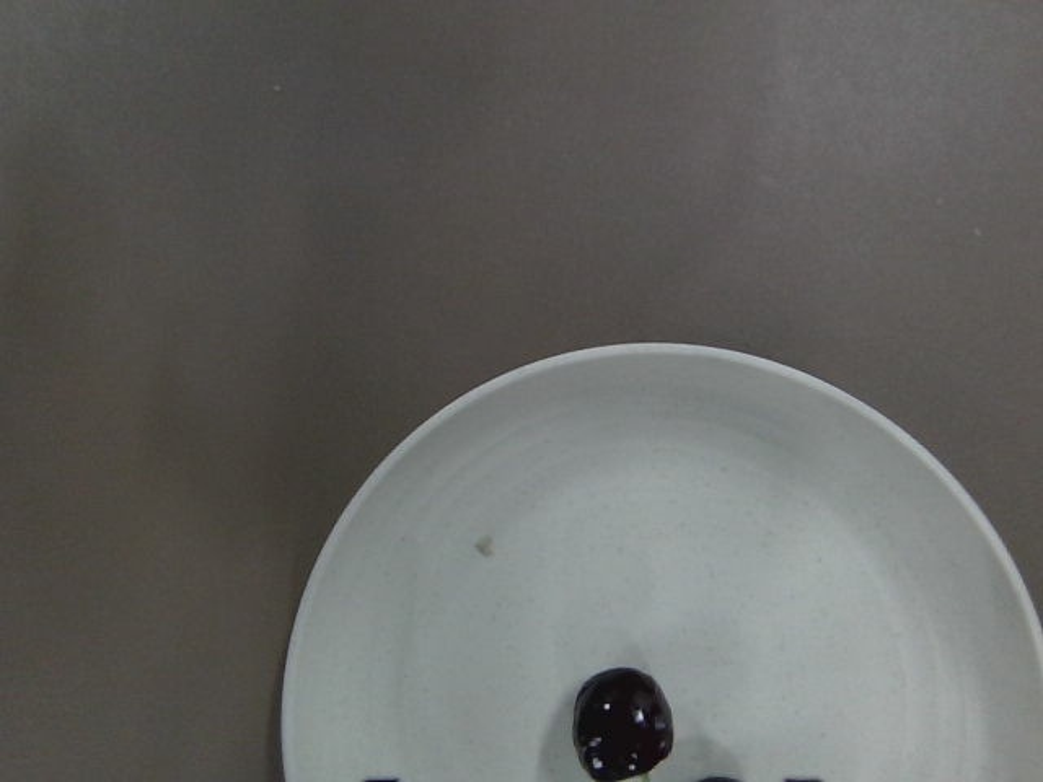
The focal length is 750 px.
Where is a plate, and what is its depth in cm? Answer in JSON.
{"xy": [696, 517], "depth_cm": 22.0}
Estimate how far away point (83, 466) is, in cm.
24.1
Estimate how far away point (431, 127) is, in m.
0.244
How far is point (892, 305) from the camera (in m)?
0.228
